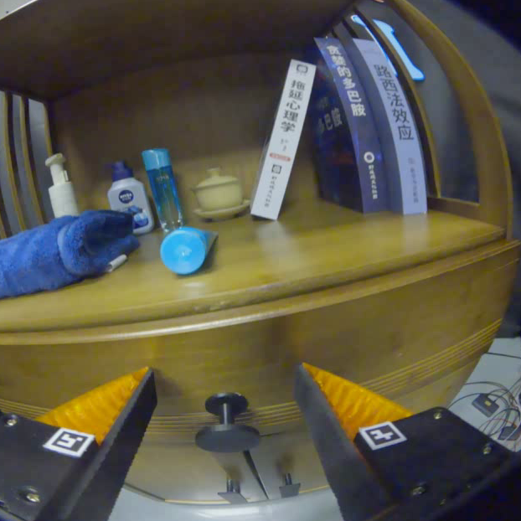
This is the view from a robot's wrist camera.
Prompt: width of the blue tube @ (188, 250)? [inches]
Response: 1.3

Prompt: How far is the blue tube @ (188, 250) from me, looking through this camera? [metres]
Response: 0.179

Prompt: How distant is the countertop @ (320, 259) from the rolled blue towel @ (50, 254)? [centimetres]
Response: 21.0

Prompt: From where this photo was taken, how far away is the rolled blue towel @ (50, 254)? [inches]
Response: 7.7

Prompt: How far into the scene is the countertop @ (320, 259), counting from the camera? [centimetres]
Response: 17.6

